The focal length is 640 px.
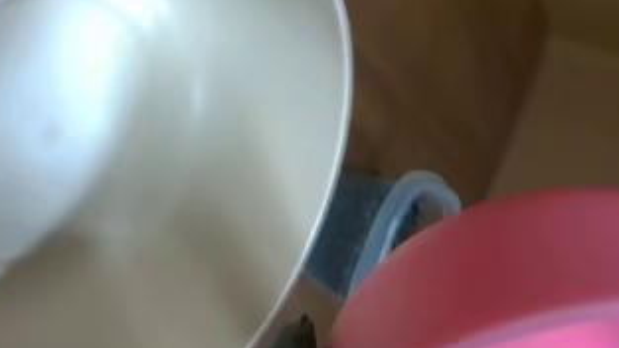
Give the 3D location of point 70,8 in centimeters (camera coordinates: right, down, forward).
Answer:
(-7.3, -5.0, 19.4)

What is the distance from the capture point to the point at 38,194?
0.712 ft

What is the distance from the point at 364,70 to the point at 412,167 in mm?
179

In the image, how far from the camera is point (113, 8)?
0.207 metres

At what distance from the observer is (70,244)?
0.235 metres

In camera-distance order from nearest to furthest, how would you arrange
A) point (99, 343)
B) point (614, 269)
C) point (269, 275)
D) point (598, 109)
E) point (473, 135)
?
point (614, 269), point (99, 343), point (269, 275), point (473, 135), point (598, 109)

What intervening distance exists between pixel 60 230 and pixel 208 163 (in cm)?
6.0

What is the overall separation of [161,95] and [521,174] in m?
0.785

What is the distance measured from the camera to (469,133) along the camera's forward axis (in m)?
0.748

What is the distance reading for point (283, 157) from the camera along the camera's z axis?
0.252 m

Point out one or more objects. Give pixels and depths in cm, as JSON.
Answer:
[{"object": "bowl", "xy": [95, 228], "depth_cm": 24.3}]

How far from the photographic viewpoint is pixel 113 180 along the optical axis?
0.242m

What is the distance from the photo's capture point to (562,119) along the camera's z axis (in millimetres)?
919

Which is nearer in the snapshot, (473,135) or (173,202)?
(173,202)

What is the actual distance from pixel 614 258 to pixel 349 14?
0.368 metres

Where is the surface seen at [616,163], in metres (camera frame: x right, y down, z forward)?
(0.430, -0.016, 0.883)

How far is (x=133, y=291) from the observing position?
0.245 meters
